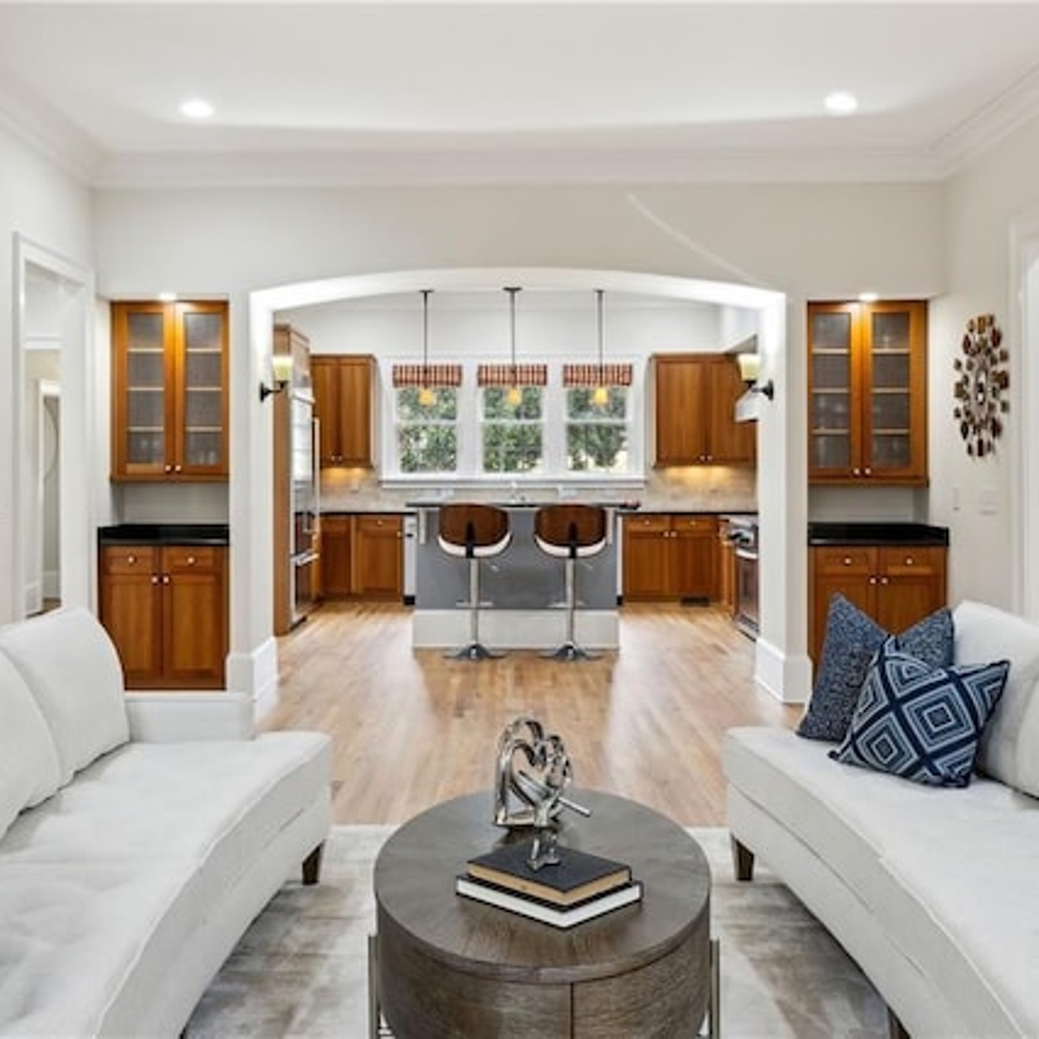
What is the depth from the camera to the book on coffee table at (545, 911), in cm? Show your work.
Opposite edges: (457, 893), (641, 899)
Real size across the view ≈ 35.3 cm
Apparent size = sqrt((641 - 457)^2 + (899 - 893)^2) = 184 px
Focal length ≈ 970 px
Depth = focal length * real size / apparent size = 970 * 35.3 / 184 = 186.1 cm
